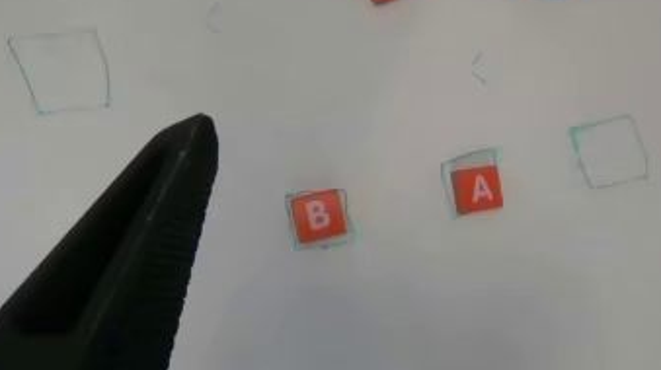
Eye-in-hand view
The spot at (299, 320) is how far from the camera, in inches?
16.3 inches
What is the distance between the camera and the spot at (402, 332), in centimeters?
42.5 centimeters
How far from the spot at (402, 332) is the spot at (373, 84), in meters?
0.169 meters
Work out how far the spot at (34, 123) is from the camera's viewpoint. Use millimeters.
394 millimeters
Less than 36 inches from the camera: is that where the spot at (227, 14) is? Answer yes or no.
Yes
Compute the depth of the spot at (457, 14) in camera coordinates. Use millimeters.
446 millimeters
